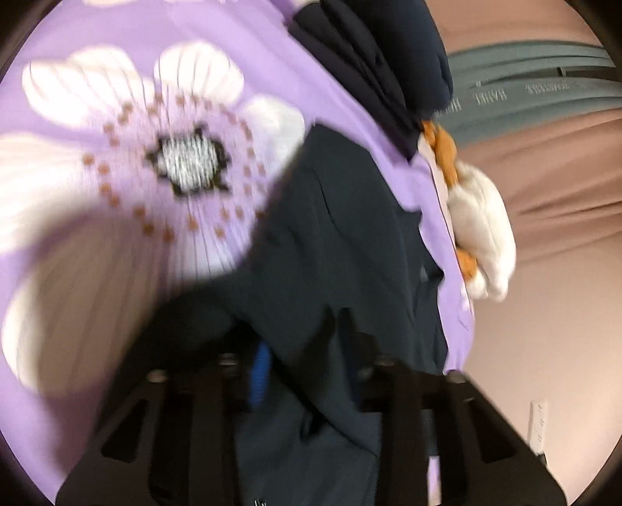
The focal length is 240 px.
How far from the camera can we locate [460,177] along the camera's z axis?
62.2 cm

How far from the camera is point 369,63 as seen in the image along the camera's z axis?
26.6 cm

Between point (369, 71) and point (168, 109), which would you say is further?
point (369, 71)

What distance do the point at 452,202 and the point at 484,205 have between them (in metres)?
0.119

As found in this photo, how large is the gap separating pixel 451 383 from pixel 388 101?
0.379 m

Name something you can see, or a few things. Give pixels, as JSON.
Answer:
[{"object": "socket", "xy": [539, 428]}, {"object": "jacket", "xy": [342, 249]}]

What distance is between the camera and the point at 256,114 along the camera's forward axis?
16.2 centimetres

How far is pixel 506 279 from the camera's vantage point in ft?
1.946

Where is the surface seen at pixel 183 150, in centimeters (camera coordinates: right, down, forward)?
(-7.3, -5.9, 11.3)

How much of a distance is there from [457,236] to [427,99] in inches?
20.02

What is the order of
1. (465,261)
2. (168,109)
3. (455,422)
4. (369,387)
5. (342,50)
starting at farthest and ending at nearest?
(465,261) > (342,50) > (168,109) > (369,387) > (455,422)

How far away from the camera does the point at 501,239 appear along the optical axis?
0.591 m

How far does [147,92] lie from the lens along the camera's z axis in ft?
0.308

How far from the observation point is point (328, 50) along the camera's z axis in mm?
252

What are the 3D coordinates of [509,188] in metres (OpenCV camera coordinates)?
(1.085, -0.364, 0.933)

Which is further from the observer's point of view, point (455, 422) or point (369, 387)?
point (369, 387)

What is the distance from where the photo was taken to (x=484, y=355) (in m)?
0.952

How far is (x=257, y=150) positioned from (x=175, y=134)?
0.205 feet
